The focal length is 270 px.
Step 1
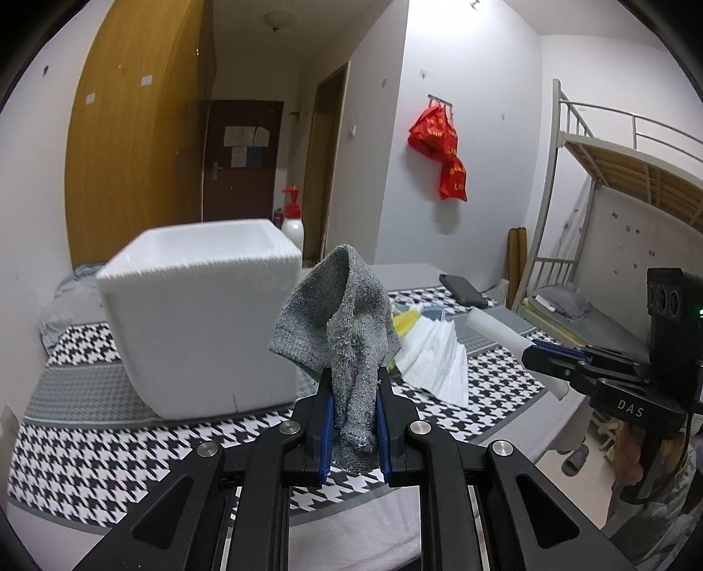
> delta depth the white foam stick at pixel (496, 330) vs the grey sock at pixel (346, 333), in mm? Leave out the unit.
89
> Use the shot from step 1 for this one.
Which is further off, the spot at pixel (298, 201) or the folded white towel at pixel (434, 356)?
spot at pixel (298, 201)
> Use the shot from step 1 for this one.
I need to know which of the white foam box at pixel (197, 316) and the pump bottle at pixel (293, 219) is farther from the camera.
pump bottle
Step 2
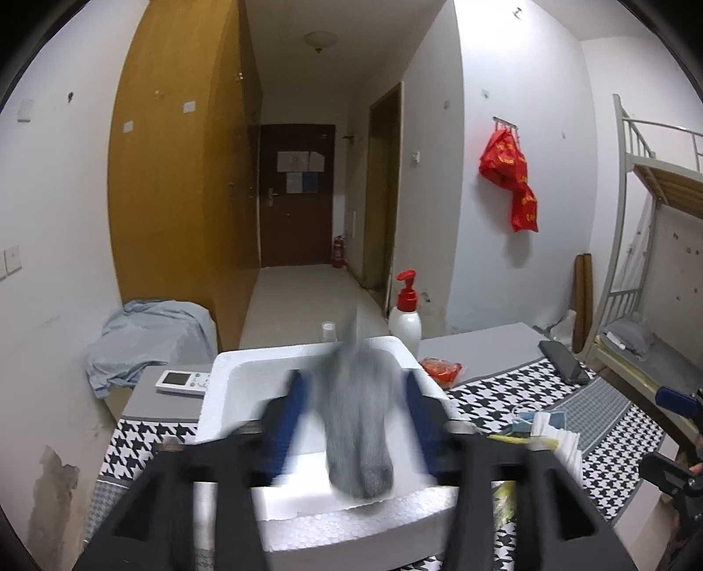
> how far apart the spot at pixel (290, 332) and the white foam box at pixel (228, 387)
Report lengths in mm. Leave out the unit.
1960
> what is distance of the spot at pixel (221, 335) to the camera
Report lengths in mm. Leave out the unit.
1376
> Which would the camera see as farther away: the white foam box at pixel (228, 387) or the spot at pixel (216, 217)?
spot at pixel (216, 217)
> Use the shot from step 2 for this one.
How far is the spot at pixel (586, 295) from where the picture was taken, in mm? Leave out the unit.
1690
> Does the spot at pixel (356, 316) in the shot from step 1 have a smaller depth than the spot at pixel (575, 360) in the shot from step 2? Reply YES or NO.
YES
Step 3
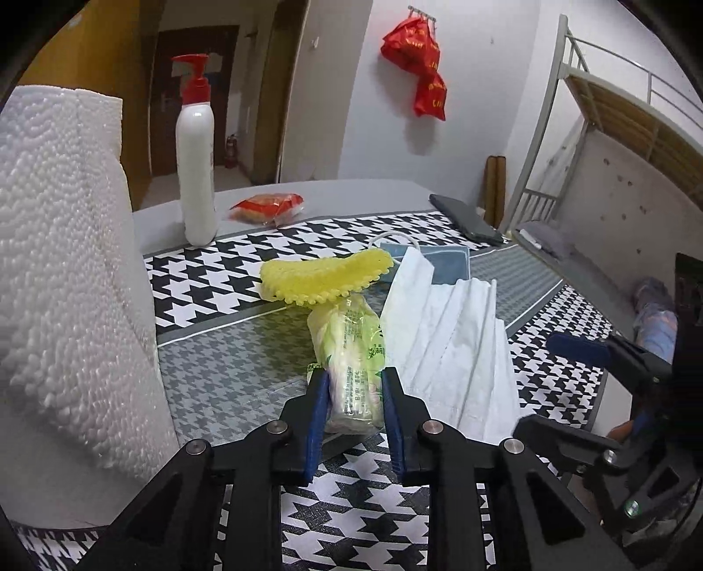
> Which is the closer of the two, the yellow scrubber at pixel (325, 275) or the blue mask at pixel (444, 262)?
yellow scrubber
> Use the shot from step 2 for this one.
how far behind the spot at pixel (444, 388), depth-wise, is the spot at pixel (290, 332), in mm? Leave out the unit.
1681
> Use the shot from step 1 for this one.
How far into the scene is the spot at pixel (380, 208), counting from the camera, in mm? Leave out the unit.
1489
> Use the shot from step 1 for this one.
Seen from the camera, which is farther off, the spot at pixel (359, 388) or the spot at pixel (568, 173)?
spot at pixel (568, 173)
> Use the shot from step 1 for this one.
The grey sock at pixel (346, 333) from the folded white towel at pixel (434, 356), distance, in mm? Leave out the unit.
266
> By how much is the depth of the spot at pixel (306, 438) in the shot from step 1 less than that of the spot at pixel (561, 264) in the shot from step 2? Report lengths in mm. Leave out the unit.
1555
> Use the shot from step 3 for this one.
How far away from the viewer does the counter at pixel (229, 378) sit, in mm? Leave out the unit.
149
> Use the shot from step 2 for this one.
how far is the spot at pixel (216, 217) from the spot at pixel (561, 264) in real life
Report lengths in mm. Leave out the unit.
2406
